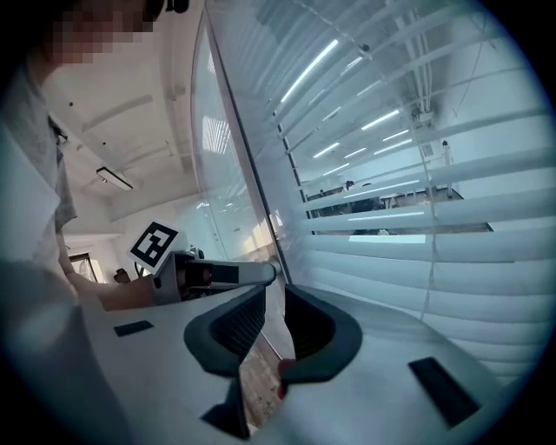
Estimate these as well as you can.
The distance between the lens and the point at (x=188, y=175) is 3.44 m.
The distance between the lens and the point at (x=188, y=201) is 3.51 m.
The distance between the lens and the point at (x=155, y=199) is 2.91 m.
